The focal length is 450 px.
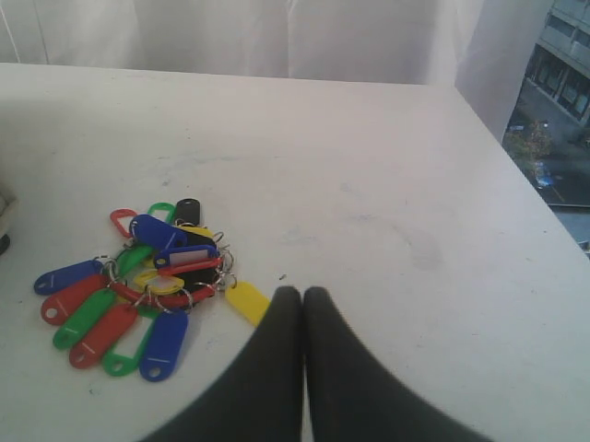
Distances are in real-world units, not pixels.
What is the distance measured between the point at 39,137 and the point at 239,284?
1.105 ft

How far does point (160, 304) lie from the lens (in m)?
0.312

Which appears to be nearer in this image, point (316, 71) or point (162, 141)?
point (162, 141)

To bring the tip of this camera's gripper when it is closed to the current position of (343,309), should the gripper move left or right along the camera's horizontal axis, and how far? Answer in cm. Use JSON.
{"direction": "right", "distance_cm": 3.5}

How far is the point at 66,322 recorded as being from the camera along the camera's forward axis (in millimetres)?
299

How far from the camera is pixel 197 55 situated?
29.65 inches

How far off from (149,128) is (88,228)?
0.649 ft

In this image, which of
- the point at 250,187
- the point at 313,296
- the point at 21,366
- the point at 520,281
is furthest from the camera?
the point at 250,187

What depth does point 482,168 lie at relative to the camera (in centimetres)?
52.2

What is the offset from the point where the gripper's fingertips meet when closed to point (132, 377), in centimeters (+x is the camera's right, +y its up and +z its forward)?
(-10.1, -7.4, 16.2)

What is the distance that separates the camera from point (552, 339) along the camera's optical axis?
1.067ft

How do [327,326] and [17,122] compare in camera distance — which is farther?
[17,122]

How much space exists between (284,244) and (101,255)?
145mm

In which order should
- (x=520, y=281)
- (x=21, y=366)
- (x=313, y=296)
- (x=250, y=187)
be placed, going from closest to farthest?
(x=313, y=296) → (x=21, y=366) → (x=520, y=281) → (x=250, y=187)

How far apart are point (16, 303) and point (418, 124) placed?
1.616 feet

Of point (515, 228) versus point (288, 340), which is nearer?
point (288, 340)

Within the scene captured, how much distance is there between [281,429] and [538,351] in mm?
315

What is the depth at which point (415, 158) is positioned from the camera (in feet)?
1.746

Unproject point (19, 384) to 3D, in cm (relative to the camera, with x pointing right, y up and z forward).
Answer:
(-16.4, -10.9, 27.4)

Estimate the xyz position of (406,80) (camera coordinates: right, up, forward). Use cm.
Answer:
(18.8, 20.4, 76.7)

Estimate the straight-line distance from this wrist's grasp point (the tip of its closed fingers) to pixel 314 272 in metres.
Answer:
0.248

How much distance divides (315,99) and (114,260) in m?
0.406

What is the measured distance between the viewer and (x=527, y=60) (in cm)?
74.1

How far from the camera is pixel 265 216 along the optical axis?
0.423 metres

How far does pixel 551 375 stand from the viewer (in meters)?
0.300

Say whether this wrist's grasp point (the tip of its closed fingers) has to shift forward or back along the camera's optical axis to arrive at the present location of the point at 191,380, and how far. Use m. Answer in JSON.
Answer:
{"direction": "forward", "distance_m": 0.162}

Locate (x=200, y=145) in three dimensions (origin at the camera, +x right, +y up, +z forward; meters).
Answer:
(-0.109, 0.065, 0.528)
